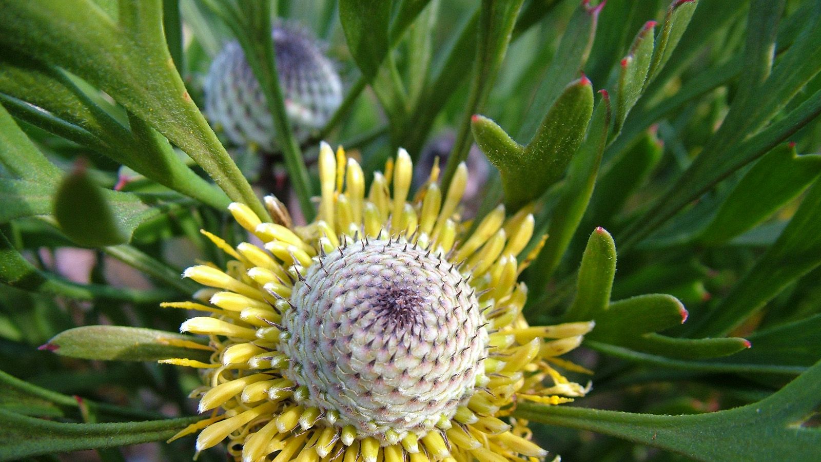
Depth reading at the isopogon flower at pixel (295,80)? Depth: 0.121 m.
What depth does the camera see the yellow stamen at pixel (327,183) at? It's roughly 0.095 m from the lens.
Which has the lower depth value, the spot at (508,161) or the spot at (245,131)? The nearer one is the spot at (508,161).
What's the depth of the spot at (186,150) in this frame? 0.084 m or so.
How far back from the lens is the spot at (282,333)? 0.086 m, roughly.
